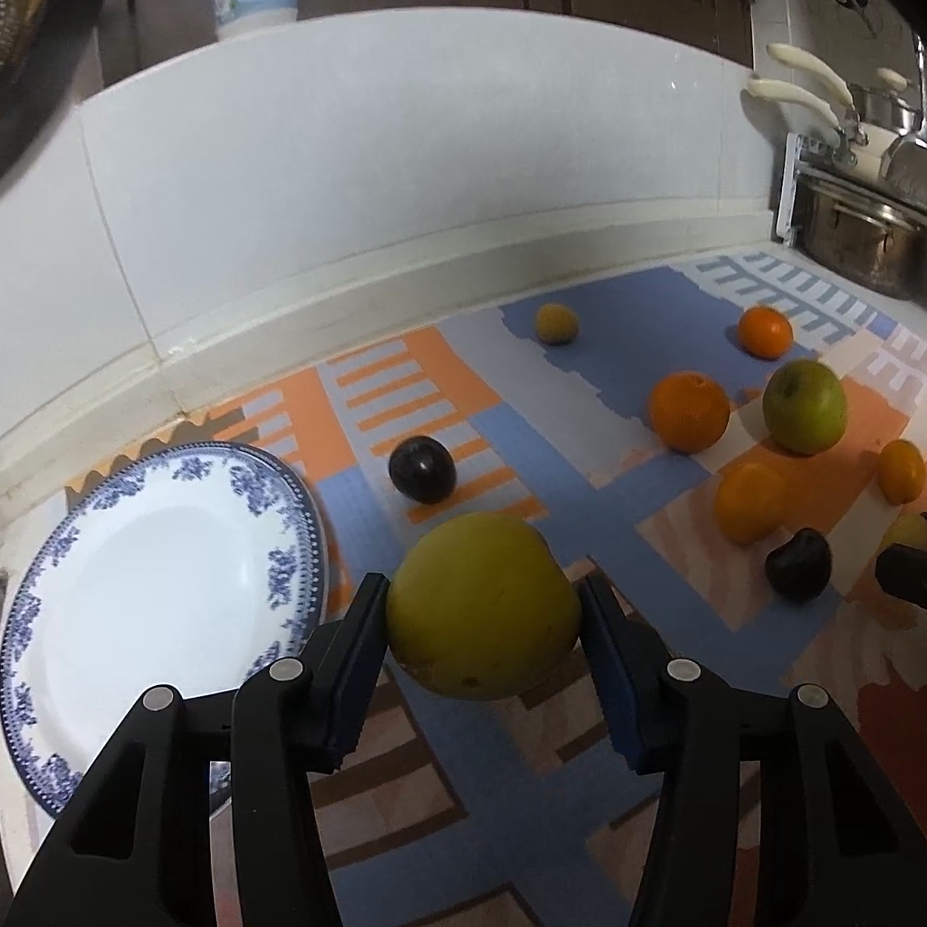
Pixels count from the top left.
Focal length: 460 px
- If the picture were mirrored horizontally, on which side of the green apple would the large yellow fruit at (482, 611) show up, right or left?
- Right.
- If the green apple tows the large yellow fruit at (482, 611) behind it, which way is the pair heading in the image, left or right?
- Right.
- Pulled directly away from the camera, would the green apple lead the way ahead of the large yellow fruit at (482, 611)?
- Yes.
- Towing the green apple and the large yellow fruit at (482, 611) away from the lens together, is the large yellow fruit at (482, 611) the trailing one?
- Yes.
